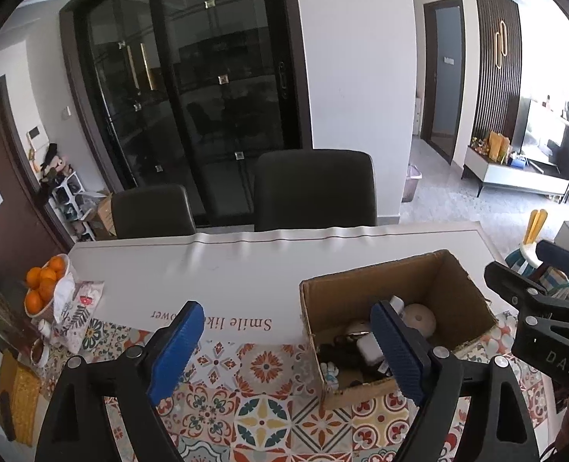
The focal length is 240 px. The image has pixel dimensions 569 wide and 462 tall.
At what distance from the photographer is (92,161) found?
132.8 cm

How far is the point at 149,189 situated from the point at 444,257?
0.783 metres

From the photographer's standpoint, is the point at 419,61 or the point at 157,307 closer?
the point at 157,307

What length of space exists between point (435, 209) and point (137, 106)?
242.1cm

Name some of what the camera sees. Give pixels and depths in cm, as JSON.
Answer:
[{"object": "patterned tile mat", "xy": [267, 414], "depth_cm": 28.5}, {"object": "open cardboard box", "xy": [460, 286], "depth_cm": 26.8}]

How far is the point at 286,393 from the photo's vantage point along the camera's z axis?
31.0 cm

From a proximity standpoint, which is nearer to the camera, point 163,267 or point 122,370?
point 122,370

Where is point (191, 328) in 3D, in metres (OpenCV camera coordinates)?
(-0.045, 0.046, 0.101)

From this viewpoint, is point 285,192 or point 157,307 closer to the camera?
point 157,307

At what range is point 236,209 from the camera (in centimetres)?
174.4

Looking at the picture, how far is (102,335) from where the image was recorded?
0.400m

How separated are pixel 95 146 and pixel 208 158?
0.926m

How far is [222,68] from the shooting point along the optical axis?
3.563 feet

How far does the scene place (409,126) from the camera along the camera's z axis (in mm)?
1138

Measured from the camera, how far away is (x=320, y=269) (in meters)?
0.494

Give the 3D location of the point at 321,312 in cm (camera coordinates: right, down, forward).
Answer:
(5.5, 12.2, 33.9)

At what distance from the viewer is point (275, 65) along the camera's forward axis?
106.2 cm

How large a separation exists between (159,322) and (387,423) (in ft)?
1.544
